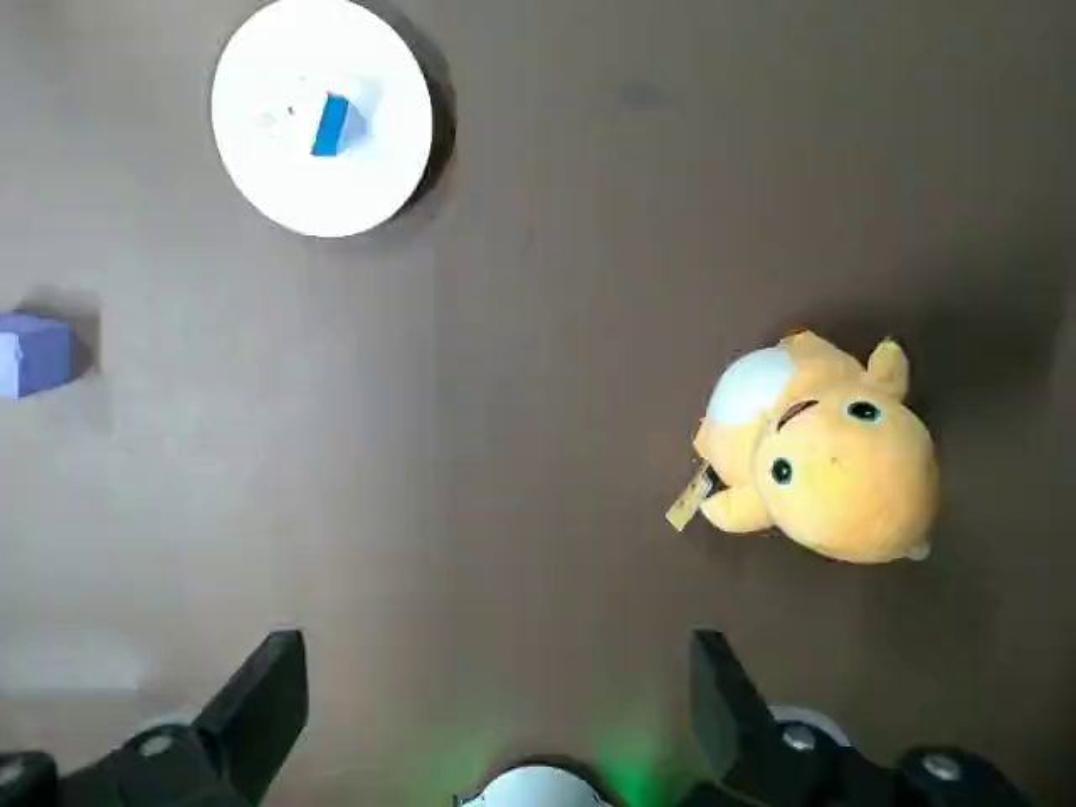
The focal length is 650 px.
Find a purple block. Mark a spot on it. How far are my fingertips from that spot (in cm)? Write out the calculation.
Where the fingertips would meet: at (504, 634), depth ≈ 15.6 cm
Purple block: at (36, 343), depth ≈ 57.0 cm
Ahead = object depth - fingertip depth = 57.0 - 15.6 = 41.4 cm
Right of the fingertips ≈ -43.6 cm
Down from the fingertips ≈ -11.0 cm
Distance = √(ahead² + right² + down²) = √(41.4² + (-43.6)² + (-11.0)²) = 61.1 cm
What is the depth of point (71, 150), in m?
0.563
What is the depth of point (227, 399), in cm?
61.7
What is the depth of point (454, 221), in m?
0.563
